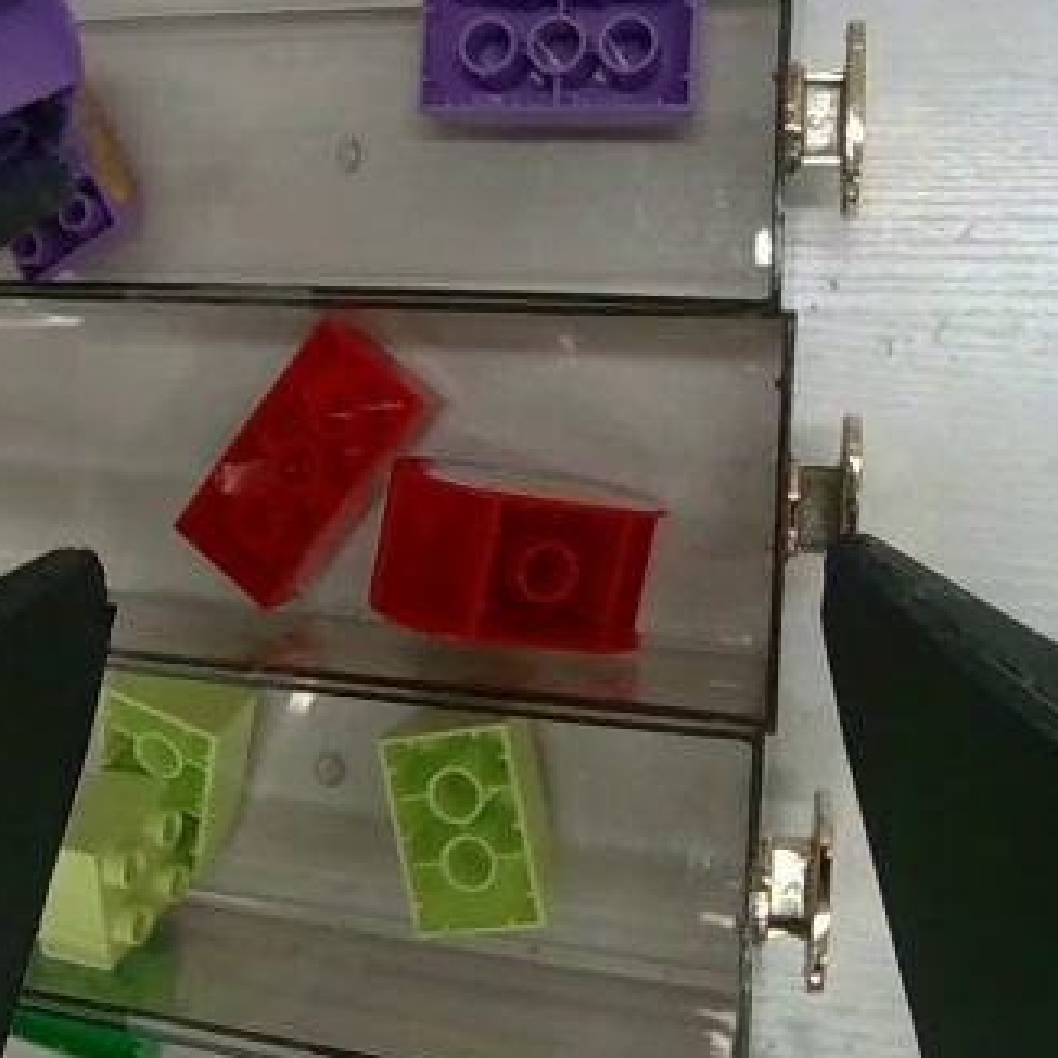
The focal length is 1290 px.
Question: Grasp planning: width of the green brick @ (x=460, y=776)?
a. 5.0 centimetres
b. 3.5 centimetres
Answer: b.

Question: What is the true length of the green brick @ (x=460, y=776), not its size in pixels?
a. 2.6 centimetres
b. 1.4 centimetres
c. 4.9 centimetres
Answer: c.

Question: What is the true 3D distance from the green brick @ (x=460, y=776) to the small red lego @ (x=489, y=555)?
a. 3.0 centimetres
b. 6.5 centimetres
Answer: b.

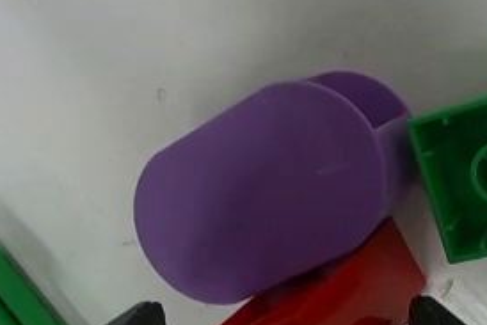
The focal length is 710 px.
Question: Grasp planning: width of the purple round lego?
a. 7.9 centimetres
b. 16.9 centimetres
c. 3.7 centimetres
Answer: c.

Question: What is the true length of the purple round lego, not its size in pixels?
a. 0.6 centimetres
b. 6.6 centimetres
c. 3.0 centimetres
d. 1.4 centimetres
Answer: b.

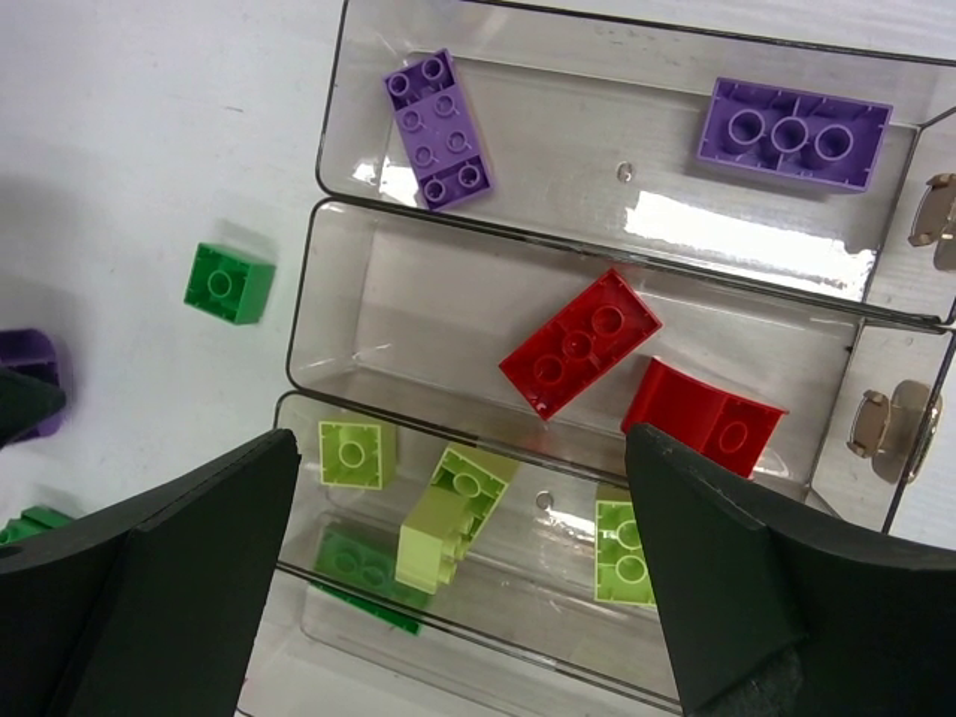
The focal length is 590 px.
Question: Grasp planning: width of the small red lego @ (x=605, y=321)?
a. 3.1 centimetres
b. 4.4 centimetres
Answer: a.

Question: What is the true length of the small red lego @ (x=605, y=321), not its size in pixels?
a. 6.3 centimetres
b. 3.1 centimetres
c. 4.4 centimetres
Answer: a.

